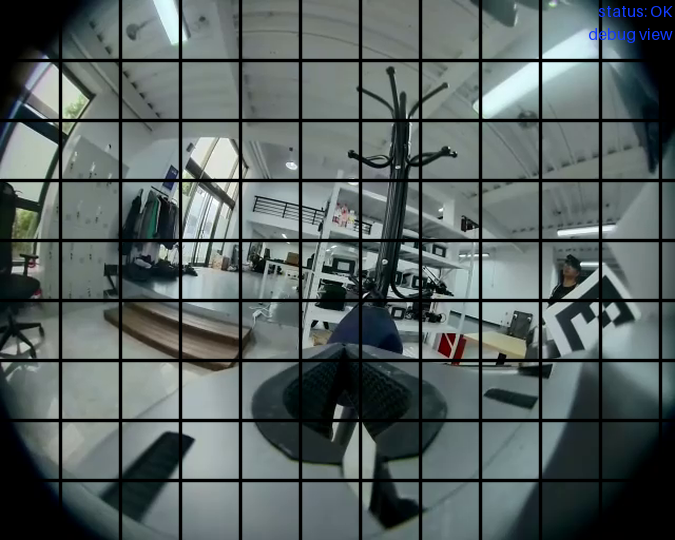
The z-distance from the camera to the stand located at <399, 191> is 34 centimeters.
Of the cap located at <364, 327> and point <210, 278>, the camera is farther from point <210, 278>.
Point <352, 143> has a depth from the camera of 184 centimeters.
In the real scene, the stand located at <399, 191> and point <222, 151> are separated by 575 centimeters, point to point.
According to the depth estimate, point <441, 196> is 224 centimeters from the camera.
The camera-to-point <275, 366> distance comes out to 7 centimeters.
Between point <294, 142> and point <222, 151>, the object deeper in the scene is point <222, 151>.
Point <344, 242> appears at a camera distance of 180 centimeters.
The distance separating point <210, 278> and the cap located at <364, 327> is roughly 407 centimeters.
